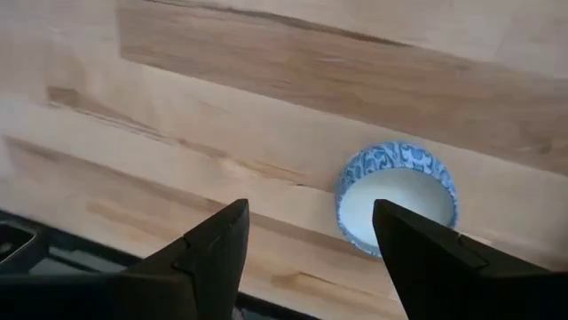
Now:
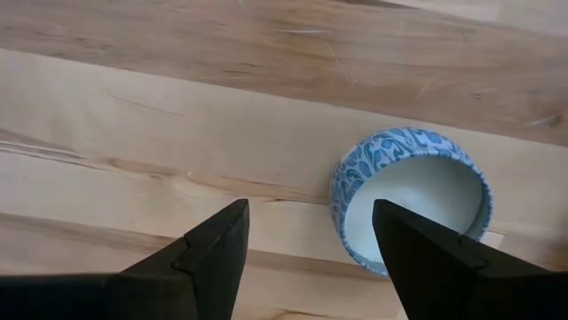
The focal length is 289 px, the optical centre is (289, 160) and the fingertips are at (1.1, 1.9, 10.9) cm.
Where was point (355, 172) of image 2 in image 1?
[351, 173]
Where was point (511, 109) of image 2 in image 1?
[501, 135]
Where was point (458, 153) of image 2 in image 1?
[433, 169]
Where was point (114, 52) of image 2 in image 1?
[191, 65]
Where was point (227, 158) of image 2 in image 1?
[263, 148]
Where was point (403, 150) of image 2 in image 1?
[387, 162]
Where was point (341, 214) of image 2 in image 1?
[337, 203]
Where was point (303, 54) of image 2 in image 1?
[326, 77]
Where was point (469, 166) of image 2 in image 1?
[438, 180]
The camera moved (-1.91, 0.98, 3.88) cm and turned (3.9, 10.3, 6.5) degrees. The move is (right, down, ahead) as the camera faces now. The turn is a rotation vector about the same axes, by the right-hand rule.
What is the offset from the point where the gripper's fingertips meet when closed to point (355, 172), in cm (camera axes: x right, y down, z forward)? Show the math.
Same point in image 1: (351, 173)
Lens distortion: small
Corrected for the turn = (351, 173) rotated by (-3.9, -10.3, -6.5) degrees = (301, 188)
Disparity in x = 301 - 355 = -54 px
Pixels from centre = 301 - 289 = 12 px
Depth = (focal length × move right - pixels from centre × move ahead) / disparity = (289 × (-1.91) - 12 × 3.88) / (-54) = (-551.99 - 46.56) / (-54) = -598.55 / (-54) = 11.1 cm
Right of the camera = (x - centre x) × depth / focal length = (355 - 289) × 11.1 / 289 = 2.5 cm
Down from the camera = (y - centre y) × depth / focal length = (172 - 160) × 11.1 / 289 = 0.5 cm
From the fingertips = (right, down, depth) - fingertips = (2.5, 0.5, 11.1) - (1.1, 1.9, 10.9) = (1.4, -1.4, 0.2) cm
Would the fingertips close on that exact spot? maybe
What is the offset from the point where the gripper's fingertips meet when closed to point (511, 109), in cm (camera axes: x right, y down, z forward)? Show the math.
Same point in image 1: (501, 135)
Lens distortion: small
Corrected for the turn = (501, 135) rotated by (-3.9, -10.3, -6.5) degrees = (426, 138)
Disparity in x = 426 - 511 = -85 px
Pixels from centre = 426 - 289 = 137 px
Depth = (focal length × move right - pixels from centre × move ahead) / disparity = (289 × (-1.91) - 137 × 3.88) / (-85) = (-551.99 - 531.56) / (-85) = -1083.55 / (-85) = 12.7 cm
Right of the camera ≈ 9.9 cm
Down from the camera ≈ -2.3 cm
From the fingertips = (right, down, depth) - fingertips = (9.9, -2.3, 12.7) - (1.1, 1.9, 10.9) = (8.8, -4.2, 1.8) cm
Would the fingertips close on that exact spot? no
